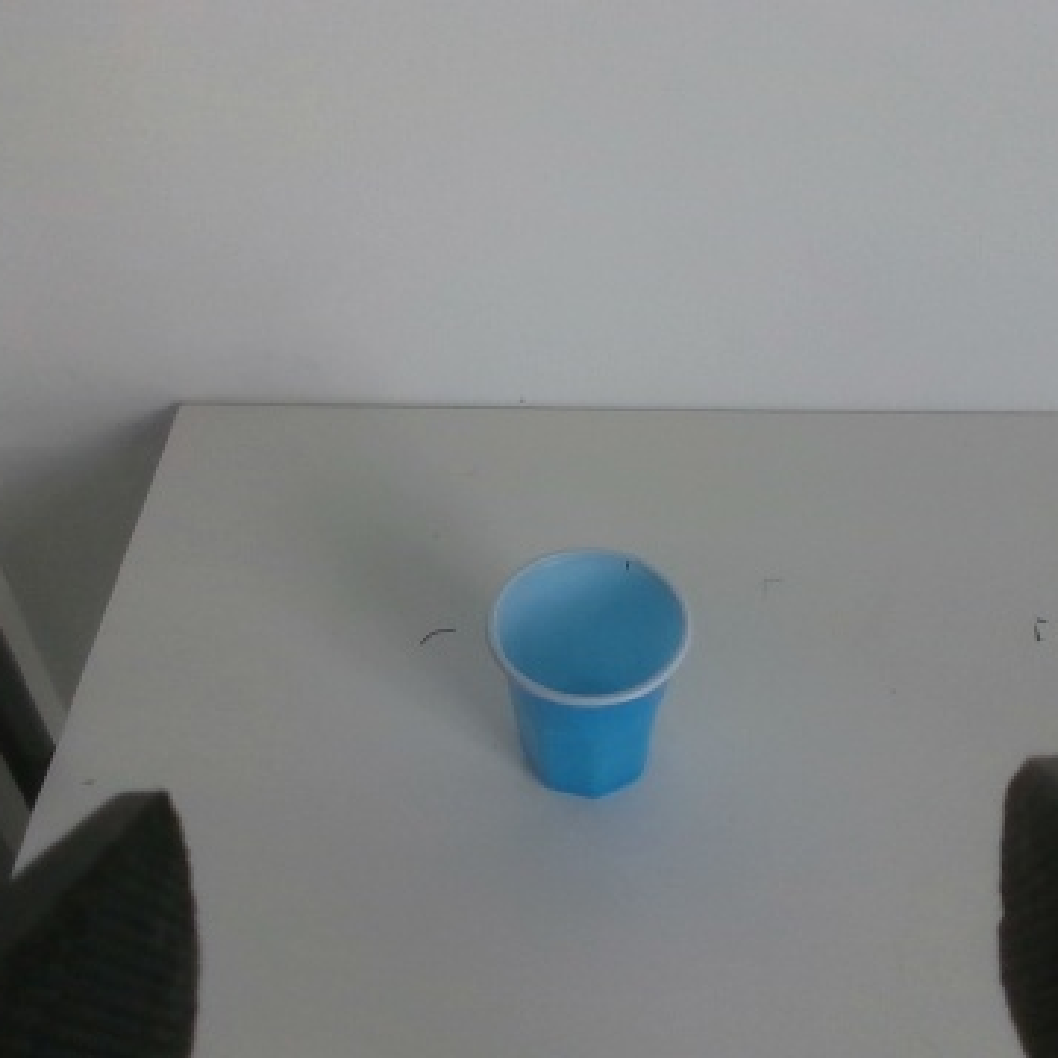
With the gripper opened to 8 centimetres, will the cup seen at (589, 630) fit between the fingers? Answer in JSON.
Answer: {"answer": true}
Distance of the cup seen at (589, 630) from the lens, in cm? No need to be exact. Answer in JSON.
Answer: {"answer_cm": 51}
